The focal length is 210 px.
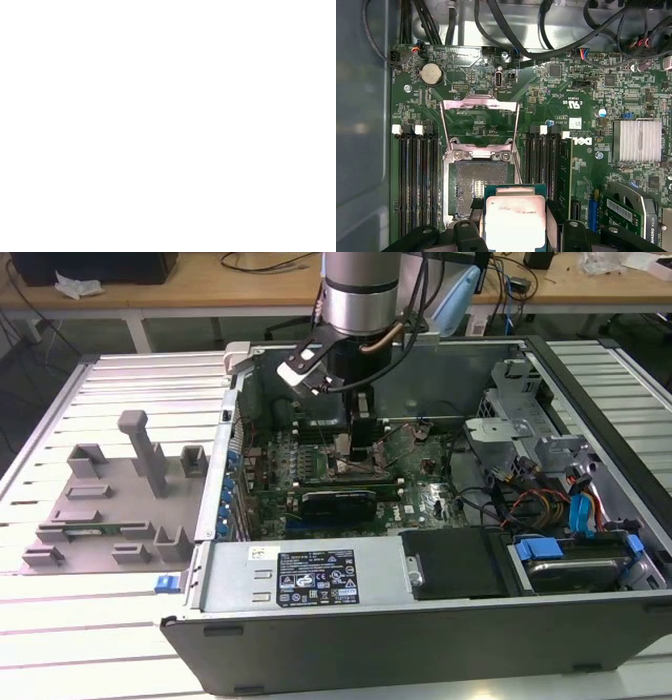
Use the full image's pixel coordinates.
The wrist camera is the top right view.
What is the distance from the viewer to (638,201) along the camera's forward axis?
153 mm

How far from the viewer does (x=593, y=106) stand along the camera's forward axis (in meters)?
0.22

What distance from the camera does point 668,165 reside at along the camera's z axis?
0.726 feet

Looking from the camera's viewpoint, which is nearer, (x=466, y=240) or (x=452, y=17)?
(x=466, y=240)

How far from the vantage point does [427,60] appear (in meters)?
0.21

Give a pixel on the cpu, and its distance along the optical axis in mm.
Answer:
(515, 221), 144 mm

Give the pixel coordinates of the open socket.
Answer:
[470, 195]

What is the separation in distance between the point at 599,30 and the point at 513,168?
6.26 inches

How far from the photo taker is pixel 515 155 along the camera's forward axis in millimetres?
206

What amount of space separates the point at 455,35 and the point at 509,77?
3.03 inches

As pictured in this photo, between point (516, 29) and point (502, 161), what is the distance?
0.464 ft

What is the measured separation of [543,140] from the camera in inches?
8.19

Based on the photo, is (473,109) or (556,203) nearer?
(556,203)

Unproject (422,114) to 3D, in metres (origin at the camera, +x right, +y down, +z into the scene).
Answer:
(-0.080, -0.015, 0.207)

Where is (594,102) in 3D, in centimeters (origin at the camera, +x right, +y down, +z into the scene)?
(9.5, -2.8, 21.6)

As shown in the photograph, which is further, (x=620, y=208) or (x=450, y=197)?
(x=450, y=197)

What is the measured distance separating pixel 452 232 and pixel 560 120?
0.494 feet

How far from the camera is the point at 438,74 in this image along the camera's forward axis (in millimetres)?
201

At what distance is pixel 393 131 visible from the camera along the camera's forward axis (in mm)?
188
